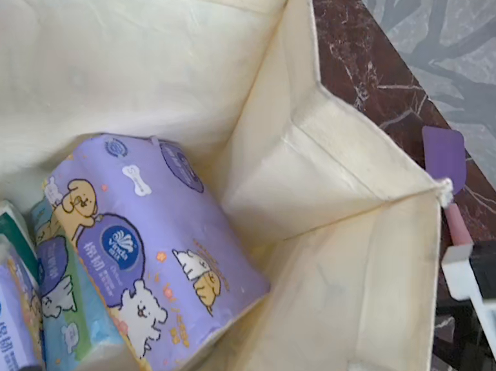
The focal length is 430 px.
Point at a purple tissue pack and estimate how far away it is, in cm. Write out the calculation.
Position in the image: (177, 281)
Endpoints: (84, 142), (212, 340)
Size in the image = sqrt((212 - 84)^2 + (340 - 142)^2) = 236 px
Actual size ≈ 13.6 cm
Distance = focal length * actual size / size in the image = 430 * 13.6 / 236 = 24.8 cm
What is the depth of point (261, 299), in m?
0.276
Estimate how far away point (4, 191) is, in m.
0.308
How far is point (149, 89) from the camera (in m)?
0.253
